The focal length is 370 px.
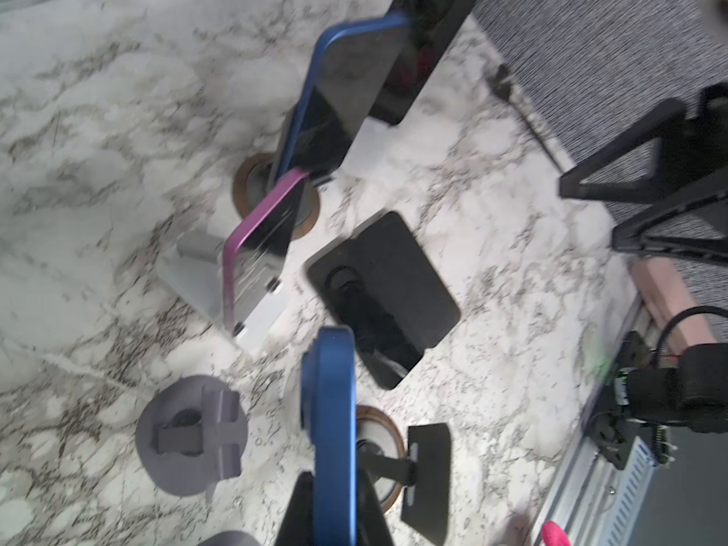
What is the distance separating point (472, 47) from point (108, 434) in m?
0.694

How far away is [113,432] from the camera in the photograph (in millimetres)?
266

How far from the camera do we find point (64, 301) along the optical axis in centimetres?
27.2

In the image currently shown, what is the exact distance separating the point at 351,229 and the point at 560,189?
8.23 inches

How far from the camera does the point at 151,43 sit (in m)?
0.365

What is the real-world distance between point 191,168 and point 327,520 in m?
0.355

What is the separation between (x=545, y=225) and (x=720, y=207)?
39.1 centimetres

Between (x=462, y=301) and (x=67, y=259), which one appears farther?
(x=462, y=301)

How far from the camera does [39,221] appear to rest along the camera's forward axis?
0.277m

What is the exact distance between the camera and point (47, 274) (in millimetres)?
270

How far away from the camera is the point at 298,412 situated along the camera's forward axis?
340 millimetres

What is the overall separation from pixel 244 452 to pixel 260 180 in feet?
0.788

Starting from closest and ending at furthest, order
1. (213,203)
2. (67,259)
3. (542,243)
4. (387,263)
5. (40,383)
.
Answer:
(40,383)
(67,259)
(213,203)
(387,263)
(542,243)

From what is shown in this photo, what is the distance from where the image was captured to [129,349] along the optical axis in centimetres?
28.5

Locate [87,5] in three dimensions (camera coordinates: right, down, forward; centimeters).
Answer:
(-27.0, -24.3, 34.3)

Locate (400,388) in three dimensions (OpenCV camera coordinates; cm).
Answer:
(3.7, 11.4, 39.9)

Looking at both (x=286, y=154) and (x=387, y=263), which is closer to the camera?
(x=286, y=154)

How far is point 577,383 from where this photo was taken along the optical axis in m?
0.536

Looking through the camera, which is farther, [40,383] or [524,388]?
[524,388]

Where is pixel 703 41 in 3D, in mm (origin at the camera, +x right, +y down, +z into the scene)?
(466, -301, 576)

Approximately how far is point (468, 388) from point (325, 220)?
24.2 centimetres

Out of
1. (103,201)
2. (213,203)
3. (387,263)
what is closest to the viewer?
(103,201)

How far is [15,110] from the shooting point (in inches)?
11.39
